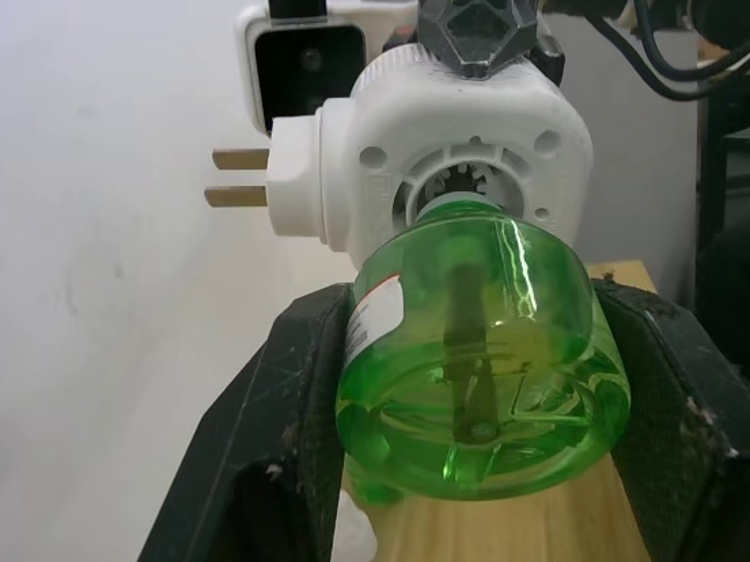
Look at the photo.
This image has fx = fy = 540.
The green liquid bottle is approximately 3.8 cm in width.
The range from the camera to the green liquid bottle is 7.2 cm.
